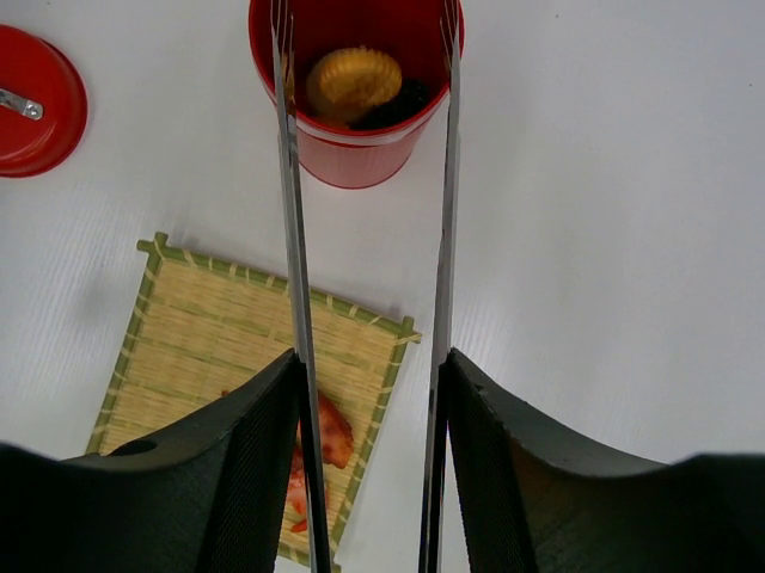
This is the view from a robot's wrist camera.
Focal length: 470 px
If the hand keeps moving straight where it points, how far until the fingertips are level with the round red lid? Reply in plain English.
Looking down the gripper's axis, the fingertips are behind the round red lid by 24.3 cm.

Should the hand be moved left or right to match up with the round red lid? Reply in plain English.
Relative to my fingers, the round red lid is on my left.

